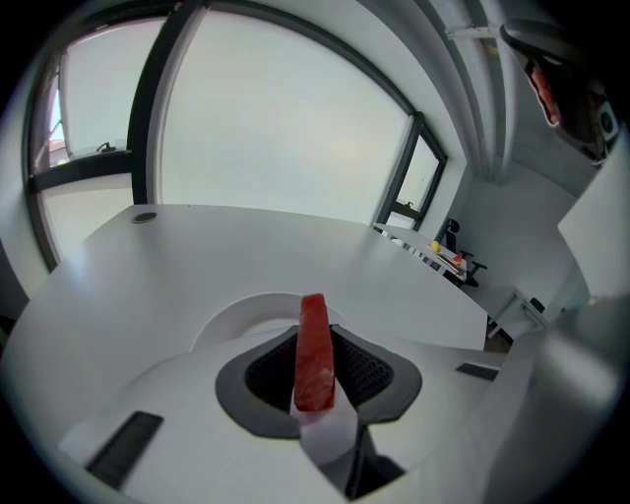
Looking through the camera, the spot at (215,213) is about 0.349 metres away.
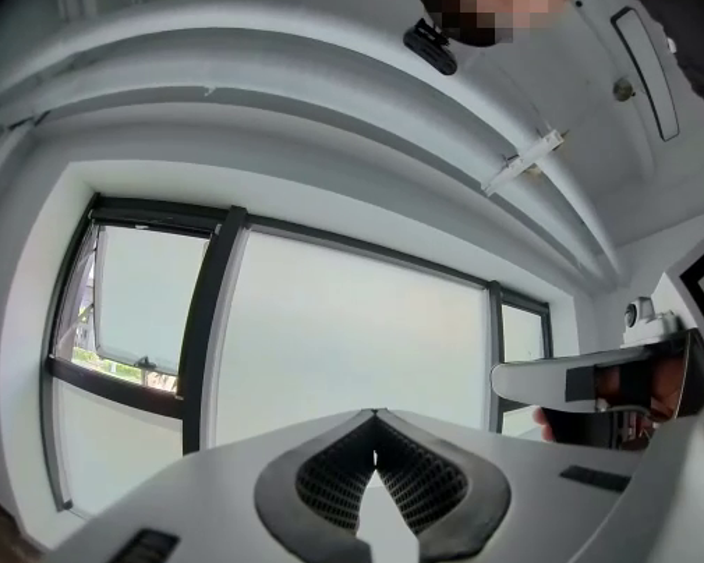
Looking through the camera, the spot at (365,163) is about 0.875 metres away.
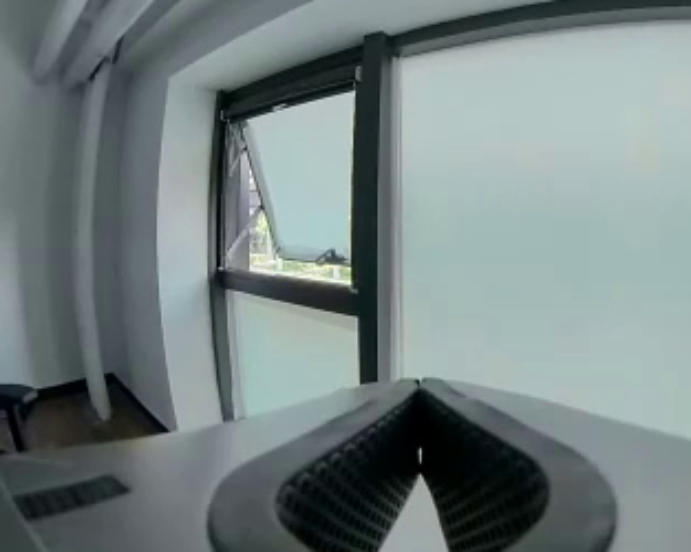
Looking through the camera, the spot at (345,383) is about 1.270 metres away.
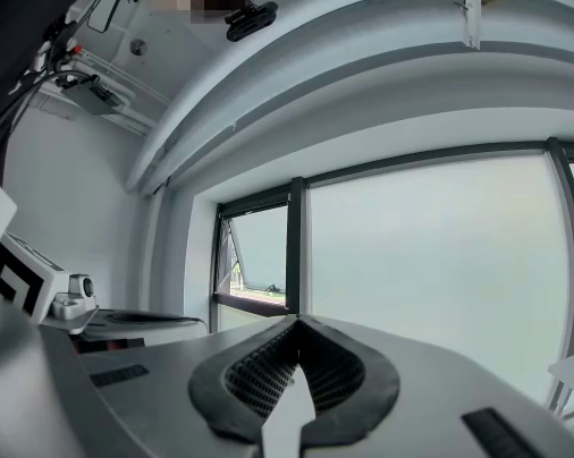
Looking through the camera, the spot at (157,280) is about 1.584 metres away.
